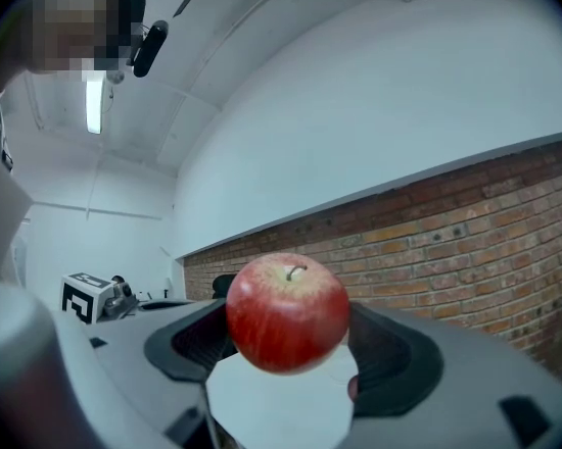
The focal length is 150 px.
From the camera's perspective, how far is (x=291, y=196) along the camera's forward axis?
74.6cm

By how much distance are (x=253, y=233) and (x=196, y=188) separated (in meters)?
1.093

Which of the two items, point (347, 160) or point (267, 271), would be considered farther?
point (347, 160)

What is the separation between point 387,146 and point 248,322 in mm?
673

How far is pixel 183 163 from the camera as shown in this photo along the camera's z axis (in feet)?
7.858

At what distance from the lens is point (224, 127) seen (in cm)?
141.3

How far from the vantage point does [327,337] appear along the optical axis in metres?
0.061

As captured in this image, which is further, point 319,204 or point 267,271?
point 319,204

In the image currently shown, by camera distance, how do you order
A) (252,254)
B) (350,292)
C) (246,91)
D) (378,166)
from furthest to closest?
(246,91), (252,254), (350,292), (378,166)

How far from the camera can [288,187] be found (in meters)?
0.766

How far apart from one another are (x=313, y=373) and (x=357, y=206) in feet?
2.449

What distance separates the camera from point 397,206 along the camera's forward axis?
0.545 meters

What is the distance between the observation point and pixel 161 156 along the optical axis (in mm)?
2144

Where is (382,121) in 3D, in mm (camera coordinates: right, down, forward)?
(400, -419, 484)

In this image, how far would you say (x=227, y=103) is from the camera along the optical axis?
1.502 metres

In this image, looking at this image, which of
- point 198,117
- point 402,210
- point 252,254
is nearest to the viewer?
point 402,210

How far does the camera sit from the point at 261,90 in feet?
3.543

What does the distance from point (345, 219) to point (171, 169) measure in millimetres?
3159

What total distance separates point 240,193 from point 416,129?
101.2 cm

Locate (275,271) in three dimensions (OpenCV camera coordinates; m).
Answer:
(-0.003, 0.026, 0.082)

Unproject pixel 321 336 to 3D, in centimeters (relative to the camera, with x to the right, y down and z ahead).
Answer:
(1.8, 5.2, 6.0)

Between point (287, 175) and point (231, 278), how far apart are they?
2.667ft
